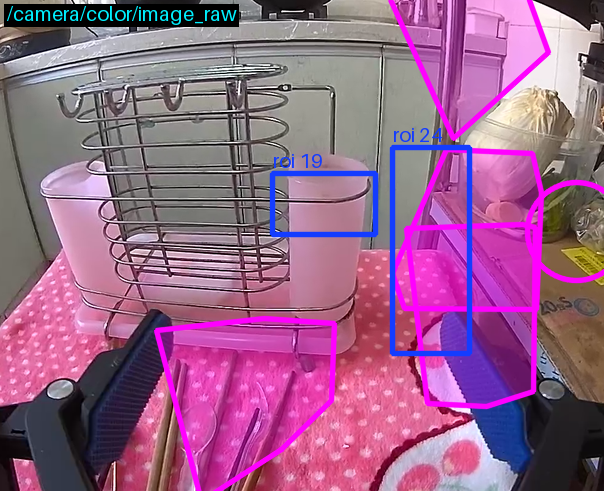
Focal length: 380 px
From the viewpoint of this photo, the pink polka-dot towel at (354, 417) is 11 in away.
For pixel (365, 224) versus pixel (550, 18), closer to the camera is pixel (550, 18).
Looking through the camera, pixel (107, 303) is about 13 in away.
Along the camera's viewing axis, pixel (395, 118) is 39 in out.
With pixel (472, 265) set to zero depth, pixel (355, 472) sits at -9 in.
